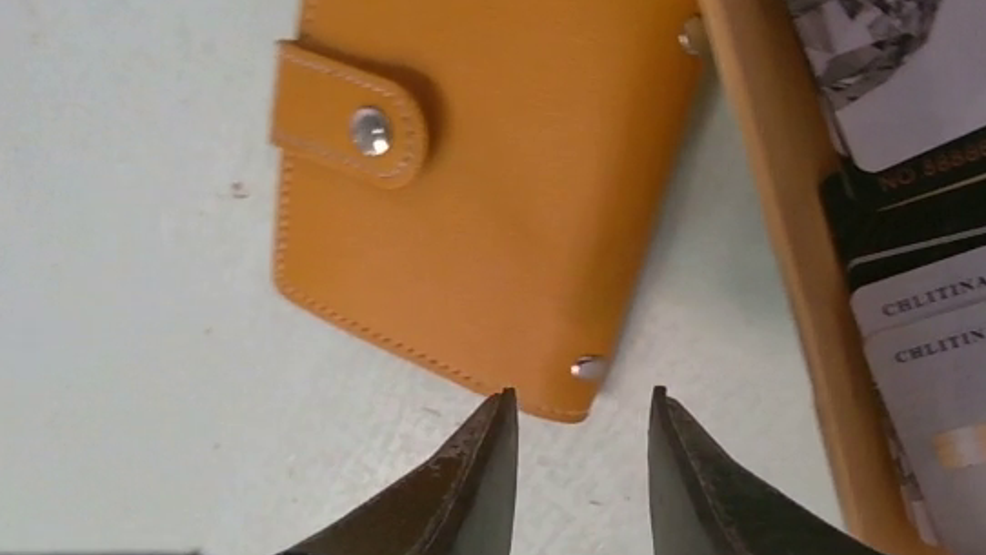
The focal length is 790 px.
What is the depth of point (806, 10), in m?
0.126
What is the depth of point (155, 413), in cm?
24.3
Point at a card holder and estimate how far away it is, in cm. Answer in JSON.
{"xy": [488, 75], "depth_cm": 14.8}
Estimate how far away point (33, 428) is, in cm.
26.7
